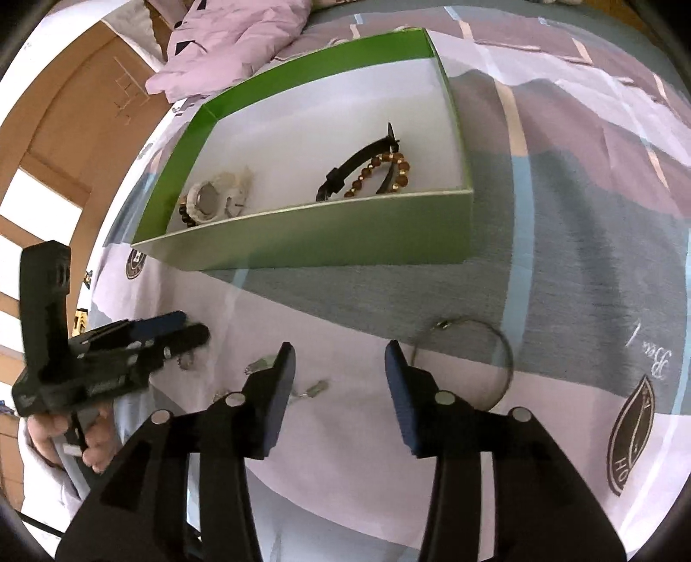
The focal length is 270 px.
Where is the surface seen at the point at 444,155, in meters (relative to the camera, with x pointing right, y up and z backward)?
(0.079, 0.097, -0.177)

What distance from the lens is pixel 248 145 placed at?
0.926 ft

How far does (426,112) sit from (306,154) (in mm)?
121

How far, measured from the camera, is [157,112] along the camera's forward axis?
18.99 inches

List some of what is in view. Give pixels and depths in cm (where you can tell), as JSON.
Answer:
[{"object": "thin metal bangle", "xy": [496, 341]}, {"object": "black strap", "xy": [358, 164], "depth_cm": 17.9}, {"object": "white watch", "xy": [215, 197], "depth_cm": 24.7}, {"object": "bedsheet", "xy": [561, 241], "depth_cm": 12.6}, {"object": "green box", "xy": [319, 241], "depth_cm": 14.8}, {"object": "amber bead bracelet", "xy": [388, 171]}]

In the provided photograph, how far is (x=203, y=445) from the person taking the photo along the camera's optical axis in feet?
0.179

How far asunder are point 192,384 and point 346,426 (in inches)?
5.80

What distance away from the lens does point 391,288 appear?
0.163 metres

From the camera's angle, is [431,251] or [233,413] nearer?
[233,413]

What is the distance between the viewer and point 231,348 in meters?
0.195

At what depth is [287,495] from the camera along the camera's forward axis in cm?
13.9

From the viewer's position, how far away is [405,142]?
194mm

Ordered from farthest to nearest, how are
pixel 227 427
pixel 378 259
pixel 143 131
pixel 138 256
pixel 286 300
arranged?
1. pixel 143 131
2. pixel 138 256
3. pixel 286 300
4. pixel 378 259
5. pixel 227 427

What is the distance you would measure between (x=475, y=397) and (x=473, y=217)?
0.366 ft

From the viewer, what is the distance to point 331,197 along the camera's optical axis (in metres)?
0.201

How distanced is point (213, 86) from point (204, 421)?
59.3 centimetres

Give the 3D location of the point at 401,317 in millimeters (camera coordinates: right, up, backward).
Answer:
(36, -21, -155)

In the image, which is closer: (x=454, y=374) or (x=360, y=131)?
(x=454, y=374)
